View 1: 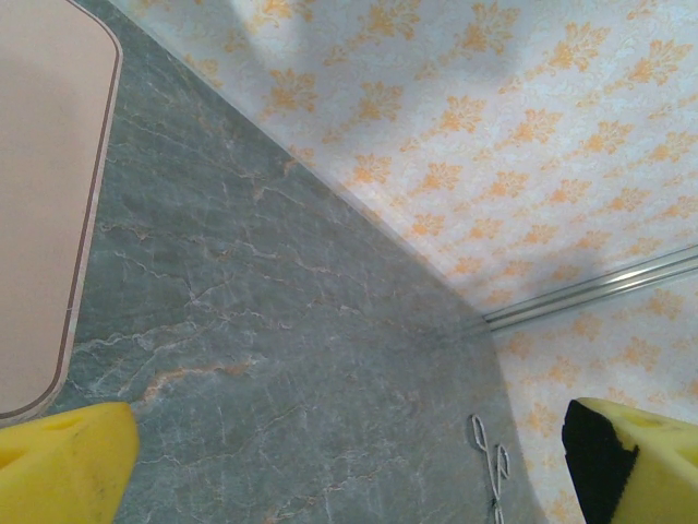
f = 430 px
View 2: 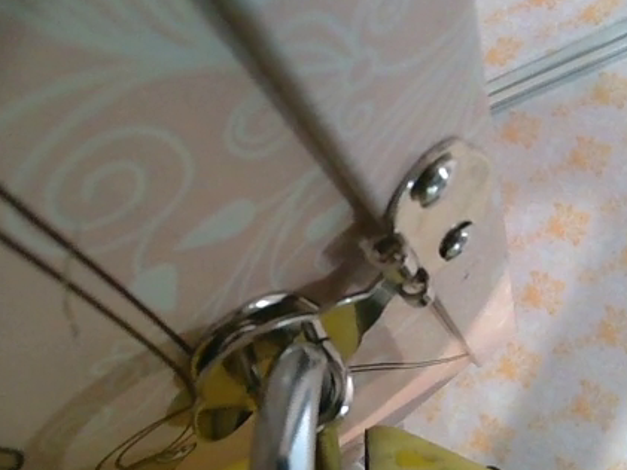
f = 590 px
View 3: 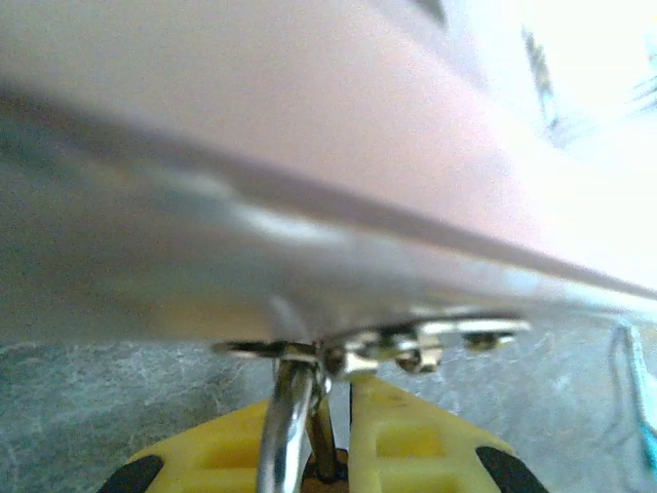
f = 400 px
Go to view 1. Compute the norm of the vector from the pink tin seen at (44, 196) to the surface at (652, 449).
About 0.179 m apart.
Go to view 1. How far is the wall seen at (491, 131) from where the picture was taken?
I'd estimate 0.498 m.
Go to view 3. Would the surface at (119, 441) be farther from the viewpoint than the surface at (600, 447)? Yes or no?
no
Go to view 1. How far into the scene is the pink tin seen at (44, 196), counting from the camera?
Around 0.146 m.
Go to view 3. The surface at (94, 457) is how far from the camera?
Somewhere near 0.079 m.
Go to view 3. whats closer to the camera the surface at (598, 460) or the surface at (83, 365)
The surface at (83, 365), I think.
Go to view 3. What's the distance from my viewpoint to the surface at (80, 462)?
Maybe 0.077 m.
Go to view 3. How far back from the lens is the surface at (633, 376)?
Roughly 0.364 m.
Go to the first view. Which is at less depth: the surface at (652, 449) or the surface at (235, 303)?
The surface at (652, 449), I think.
